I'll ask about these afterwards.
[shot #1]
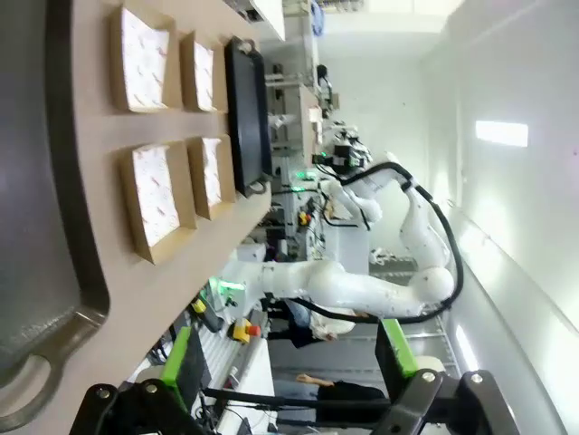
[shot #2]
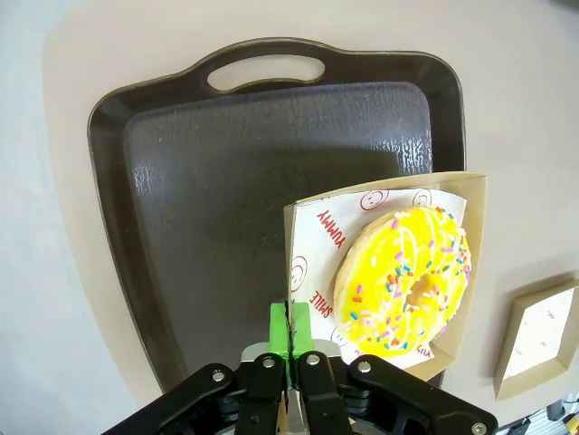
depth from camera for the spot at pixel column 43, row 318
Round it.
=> Approx. 1 foot
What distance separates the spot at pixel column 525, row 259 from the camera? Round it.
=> Approx. 1 foot
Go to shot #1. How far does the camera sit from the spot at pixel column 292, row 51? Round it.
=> Approx. 13 feet
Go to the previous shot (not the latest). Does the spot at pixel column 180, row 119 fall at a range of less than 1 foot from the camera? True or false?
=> False
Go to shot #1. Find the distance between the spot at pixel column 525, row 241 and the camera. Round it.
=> Approx. 8 feet
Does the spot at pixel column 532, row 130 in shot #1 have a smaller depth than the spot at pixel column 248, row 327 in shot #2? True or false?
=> False
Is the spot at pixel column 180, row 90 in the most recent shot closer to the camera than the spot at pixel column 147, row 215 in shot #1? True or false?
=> True
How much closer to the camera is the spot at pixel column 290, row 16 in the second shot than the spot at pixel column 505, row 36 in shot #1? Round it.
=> 7 feet
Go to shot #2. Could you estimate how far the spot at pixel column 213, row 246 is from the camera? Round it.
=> Approx. 1 foot
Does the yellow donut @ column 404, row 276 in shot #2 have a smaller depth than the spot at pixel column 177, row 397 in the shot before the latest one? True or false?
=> False
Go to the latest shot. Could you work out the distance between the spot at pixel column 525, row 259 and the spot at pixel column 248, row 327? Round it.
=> Approx. 1 foot
